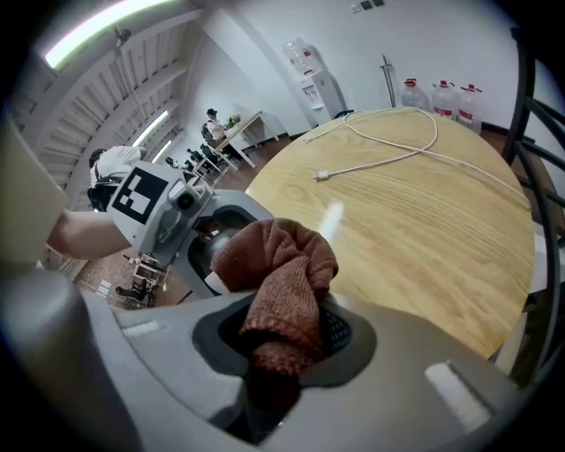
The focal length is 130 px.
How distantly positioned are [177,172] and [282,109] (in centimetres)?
234.5

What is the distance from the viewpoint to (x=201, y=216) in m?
0.137

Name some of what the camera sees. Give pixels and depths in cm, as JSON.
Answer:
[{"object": "reddish-brown cloth", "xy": [280, 290], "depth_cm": 7.8}]

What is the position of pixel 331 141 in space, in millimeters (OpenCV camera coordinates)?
(113, -200, 291)

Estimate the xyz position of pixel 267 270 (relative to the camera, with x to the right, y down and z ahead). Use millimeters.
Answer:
(-14, 36, 97)

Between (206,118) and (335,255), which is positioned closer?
(335,255)

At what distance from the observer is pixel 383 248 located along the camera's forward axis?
0.128 meters

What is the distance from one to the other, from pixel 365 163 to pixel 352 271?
18.0cm

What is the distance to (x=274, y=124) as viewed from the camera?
2182mm

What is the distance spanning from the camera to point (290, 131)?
2.060 m

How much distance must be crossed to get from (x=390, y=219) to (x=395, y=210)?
1.4 cm

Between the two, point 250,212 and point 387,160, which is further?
point 387,160

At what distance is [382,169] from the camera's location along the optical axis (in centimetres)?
17.6

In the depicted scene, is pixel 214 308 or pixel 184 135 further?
pixel 184 135

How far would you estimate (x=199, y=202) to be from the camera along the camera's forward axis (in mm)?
131

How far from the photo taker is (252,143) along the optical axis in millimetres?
3022

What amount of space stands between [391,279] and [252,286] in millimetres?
132

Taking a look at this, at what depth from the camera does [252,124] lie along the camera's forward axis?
2.394m
